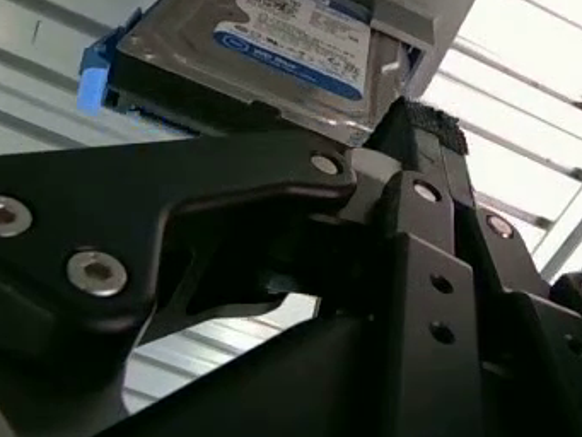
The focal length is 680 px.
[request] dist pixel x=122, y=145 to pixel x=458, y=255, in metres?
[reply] ~0.061 metres
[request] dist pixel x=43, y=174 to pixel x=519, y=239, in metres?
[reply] ~0.084 metres
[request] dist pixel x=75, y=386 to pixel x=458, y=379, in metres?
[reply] ~0.041 metres
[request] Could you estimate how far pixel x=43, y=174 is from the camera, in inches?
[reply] ~3.3 inches
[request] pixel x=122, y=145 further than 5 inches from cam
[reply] no
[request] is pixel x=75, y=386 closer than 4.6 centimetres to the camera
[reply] no
